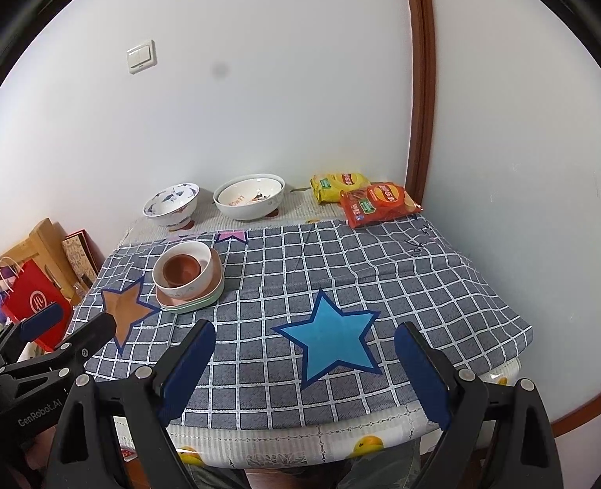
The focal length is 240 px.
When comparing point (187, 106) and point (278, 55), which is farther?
point (187, 106)

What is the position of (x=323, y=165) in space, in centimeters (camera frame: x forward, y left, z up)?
(73.0, -7.0, 24.7)

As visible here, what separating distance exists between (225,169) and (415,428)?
76.8 centimetres

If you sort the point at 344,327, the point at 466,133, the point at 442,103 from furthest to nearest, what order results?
the point at 442,103 > the point at 466,133 > the point at 344,327

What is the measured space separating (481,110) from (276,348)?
0.675 meters

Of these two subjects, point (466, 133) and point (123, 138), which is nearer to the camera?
point (466, 133)

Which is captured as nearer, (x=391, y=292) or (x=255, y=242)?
(x=391, y=292)

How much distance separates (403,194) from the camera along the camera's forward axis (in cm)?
56.7

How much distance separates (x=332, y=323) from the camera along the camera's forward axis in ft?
1.221

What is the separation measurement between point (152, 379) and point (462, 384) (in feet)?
0.373

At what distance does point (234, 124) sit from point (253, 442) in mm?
722

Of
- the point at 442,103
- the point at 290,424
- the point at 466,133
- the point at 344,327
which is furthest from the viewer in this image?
the point at 442,103

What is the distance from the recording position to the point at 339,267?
474mm

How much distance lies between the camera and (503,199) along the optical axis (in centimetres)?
40.0

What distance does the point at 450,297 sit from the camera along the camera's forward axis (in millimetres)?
376

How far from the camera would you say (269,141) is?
661 millimetres

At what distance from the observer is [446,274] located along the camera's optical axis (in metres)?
0.422

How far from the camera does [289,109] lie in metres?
0.611

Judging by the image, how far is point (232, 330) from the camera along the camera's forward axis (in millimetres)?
376

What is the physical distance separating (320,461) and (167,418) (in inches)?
10.90

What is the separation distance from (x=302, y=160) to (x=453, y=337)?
617 mm

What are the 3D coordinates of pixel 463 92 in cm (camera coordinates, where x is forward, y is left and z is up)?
(42.8, -41.6, 40.1)

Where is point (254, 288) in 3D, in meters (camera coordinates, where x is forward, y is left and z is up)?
(0.438, 0.085, -0.081)
